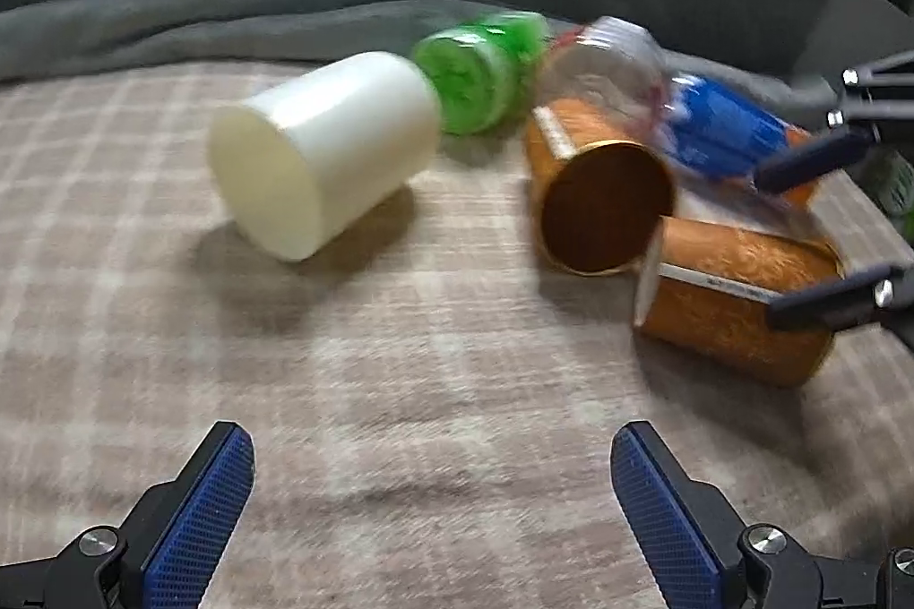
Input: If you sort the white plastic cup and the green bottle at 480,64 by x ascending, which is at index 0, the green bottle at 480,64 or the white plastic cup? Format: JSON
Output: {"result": "the white plastic cup"}
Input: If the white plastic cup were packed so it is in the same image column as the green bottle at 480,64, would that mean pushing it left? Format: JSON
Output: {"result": "no"}
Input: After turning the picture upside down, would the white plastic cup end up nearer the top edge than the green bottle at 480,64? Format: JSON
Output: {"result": "yes"}
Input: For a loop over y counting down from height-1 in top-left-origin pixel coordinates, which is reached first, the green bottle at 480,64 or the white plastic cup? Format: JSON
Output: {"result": "the white plastic cup"}
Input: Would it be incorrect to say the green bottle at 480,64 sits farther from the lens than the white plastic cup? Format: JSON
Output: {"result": "no"}
